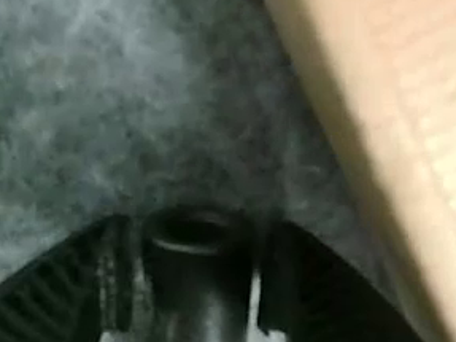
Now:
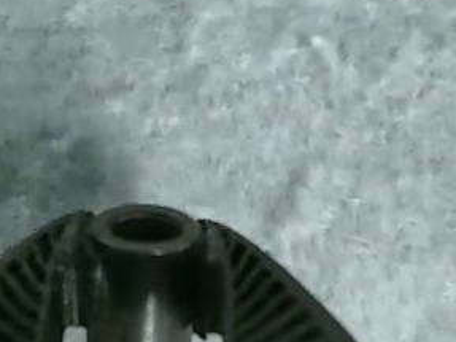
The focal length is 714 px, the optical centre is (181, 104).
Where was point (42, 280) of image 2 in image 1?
on the gripper
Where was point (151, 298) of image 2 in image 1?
moved
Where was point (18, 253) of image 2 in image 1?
on the gripper
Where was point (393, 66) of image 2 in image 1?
out of view
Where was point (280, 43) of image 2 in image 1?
out of view
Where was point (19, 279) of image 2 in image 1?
on the gripper
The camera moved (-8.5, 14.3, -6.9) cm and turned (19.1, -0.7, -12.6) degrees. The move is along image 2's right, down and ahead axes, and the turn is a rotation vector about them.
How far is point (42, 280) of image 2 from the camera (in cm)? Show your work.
Same point in image 1: it moves with the camera, so can't triangulate
Estimated depth ≈ 11.1 cm
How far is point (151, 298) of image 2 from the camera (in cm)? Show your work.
Same point in image 1: it moved, so can't triangulate
Estimated depth ≈ 11.5 cm
